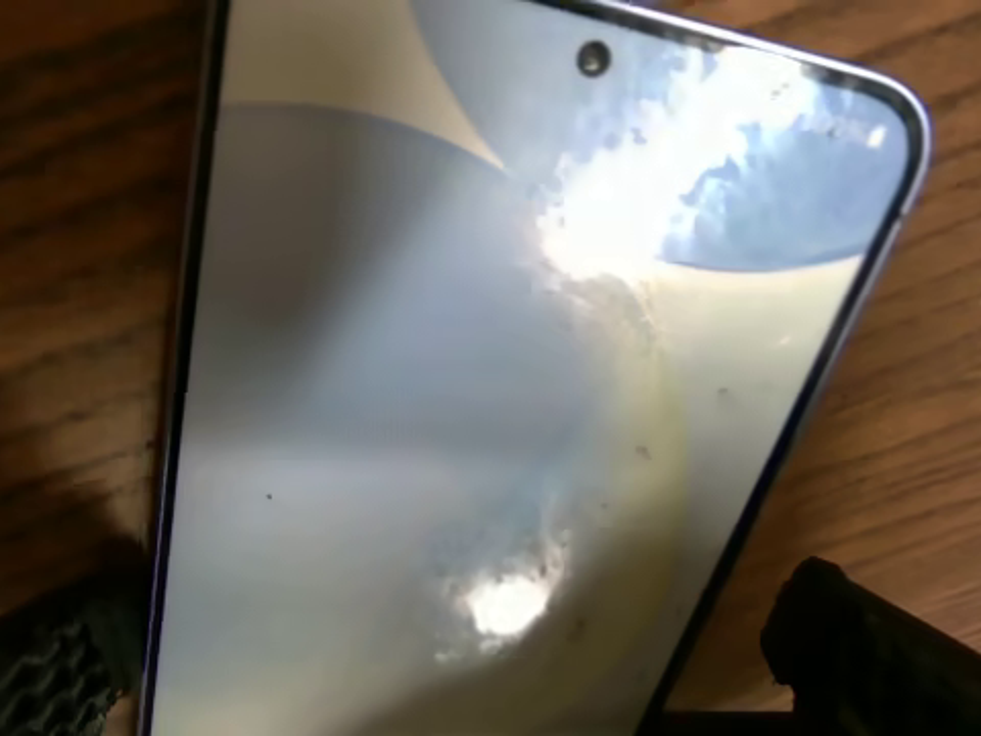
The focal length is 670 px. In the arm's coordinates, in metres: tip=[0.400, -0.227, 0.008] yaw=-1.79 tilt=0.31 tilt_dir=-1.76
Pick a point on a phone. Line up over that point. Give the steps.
Phone: pixel (552, 201)
Spot straight below the gripper: (405, 548)
Gap right in the image ≈ 0.020 m
Gap up in the image ≈ 0.054 m
Image right, in the arm's axes = (cos(yaw), sin(yaw)) = (cos(-1.79), sin(-1.79)) = (-0.217, -0.976)
Image up, in the arm's axes = (-sin(yaw), cos(yaw)) = (0.976, -0.217)
Move = gap right × image right + gap up × image up = 0.020 × (-0.217, -0.976) + 0.054 × (0.976, -0.217) = (0.048, -0.031) m
Target = tip + move = (0.400, -0.227) + (0.048, -0.031) = (0.448, -0.258) m
Length of the move = √(0.048² + (-0.031)²) = 0.057 m
Already lined up (within 0.02 m)? 0.057 ≥ 0.02, so no
